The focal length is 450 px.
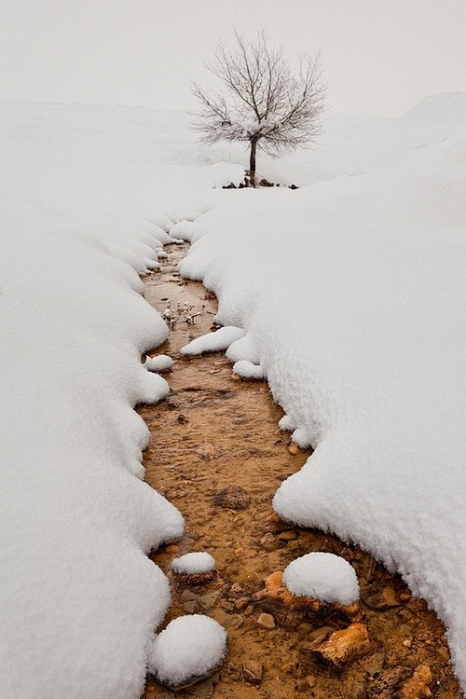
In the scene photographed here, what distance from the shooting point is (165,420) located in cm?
308

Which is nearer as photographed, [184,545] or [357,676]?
[357,676]

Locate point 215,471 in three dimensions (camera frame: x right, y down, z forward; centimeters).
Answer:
(-10, 69, 258)

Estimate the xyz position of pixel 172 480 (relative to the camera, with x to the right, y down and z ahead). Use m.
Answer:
(-0.33, 0.73, 2.50)

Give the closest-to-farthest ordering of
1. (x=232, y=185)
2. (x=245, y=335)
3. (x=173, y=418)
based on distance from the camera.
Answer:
(x=173, y=418) → (x=245, y=335) → (x=232, y=185)

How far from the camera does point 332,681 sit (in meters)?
1.50

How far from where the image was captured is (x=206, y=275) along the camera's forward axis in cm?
591

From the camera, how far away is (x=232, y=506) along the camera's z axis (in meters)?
2.32

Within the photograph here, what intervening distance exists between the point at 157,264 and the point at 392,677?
6.19 meters

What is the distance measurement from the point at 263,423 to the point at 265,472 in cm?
50

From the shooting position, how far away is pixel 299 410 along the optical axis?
9.32 ft

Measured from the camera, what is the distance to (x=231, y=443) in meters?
2.82

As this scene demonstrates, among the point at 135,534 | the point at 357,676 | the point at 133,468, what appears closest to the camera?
the point at 357,676

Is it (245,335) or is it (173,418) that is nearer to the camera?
(173,418)

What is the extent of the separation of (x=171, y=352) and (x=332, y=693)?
3.00 m

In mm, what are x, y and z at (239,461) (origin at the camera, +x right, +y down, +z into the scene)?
(41, 658, 2648)

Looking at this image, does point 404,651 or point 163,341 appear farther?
point 163,341

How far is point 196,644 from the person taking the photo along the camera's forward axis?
5.11 ft

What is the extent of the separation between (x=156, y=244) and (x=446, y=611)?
745 cm

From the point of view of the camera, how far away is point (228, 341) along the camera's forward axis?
4.09 metres

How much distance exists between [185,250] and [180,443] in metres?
5.85

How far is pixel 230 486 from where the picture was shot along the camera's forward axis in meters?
2.46

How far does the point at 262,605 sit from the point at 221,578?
0.22 metres
